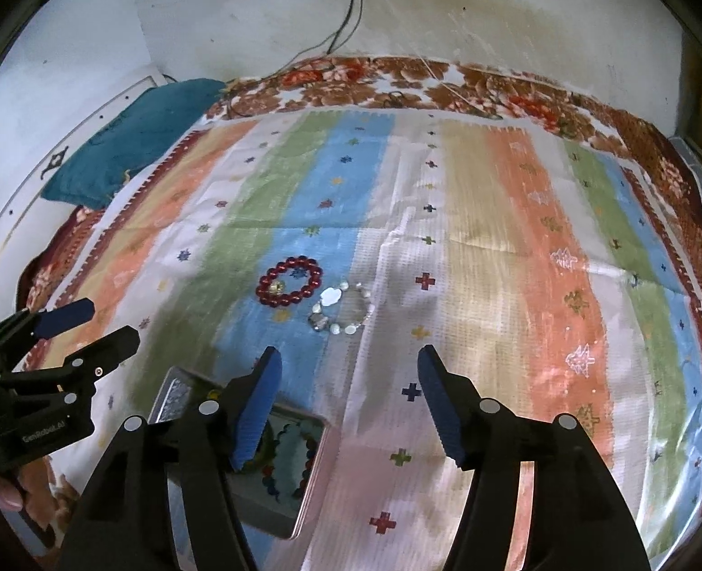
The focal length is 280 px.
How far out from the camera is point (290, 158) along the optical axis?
1.496 ft

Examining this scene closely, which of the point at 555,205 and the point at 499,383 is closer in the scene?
the point at 499,383

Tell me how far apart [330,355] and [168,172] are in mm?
608

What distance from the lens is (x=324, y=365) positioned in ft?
0.811

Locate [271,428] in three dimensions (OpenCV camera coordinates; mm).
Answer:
(-70, 125, 214)

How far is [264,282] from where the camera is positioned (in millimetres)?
311

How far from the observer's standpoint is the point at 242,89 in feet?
2.364

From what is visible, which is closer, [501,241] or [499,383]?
[499,383]

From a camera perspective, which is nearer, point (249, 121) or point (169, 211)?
point (169, 211)

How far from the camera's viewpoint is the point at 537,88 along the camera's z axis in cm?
52.0

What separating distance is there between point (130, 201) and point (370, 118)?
59.6 centimetres

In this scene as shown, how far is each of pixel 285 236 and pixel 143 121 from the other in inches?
27.81

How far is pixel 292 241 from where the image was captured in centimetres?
34.1

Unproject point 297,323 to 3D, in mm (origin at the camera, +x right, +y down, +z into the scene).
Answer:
(-54, 38, 277)

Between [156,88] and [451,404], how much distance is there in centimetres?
126.1

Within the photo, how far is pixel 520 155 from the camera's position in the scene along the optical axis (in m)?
0.418

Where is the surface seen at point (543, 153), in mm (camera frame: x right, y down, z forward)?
(389, -268, 419)

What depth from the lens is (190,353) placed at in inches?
10.29

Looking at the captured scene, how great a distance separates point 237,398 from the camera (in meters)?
0.083

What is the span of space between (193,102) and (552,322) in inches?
41.11

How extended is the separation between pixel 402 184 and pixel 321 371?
0.278 meters

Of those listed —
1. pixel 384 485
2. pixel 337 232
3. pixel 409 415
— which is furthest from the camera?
pixel 337 232

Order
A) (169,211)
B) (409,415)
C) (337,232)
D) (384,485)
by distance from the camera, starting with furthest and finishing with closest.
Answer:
(169,211), (337,232), (409,415), (384,485)
